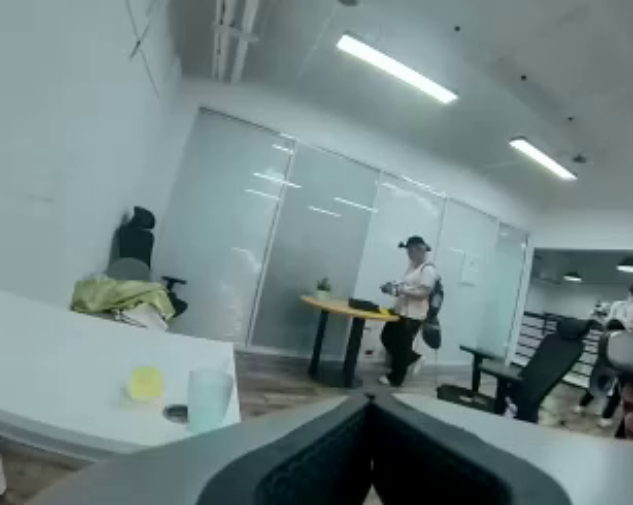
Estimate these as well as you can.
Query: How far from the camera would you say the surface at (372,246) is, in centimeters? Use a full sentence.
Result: The camera sees the surface at (372,246) at a depth of 336.2 cm.
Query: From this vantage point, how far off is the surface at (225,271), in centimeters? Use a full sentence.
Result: The distance between the lens and the surface at (225,271) is 292.1 cm.
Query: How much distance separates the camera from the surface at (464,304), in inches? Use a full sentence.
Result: The camera is separated from the surface at (464,304) by 150.5 in.
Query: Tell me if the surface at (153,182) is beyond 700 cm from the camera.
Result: no
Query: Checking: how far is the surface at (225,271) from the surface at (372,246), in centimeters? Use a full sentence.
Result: The distance separating the surface at (225,271) and the surface at (372,246) is roughly 154.5 cm.
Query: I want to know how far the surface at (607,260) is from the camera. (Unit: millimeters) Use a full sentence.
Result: Seen from the camera, the surface at (607,260) lies at a depth of 4450 mm.
